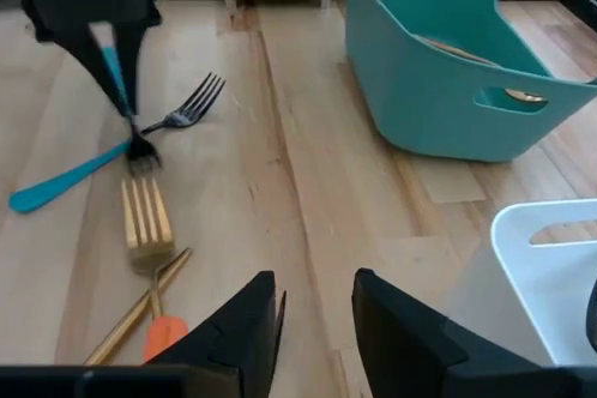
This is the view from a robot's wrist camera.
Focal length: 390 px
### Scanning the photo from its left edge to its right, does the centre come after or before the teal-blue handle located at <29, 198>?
after

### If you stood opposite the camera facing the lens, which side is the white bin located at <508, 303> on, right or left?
left

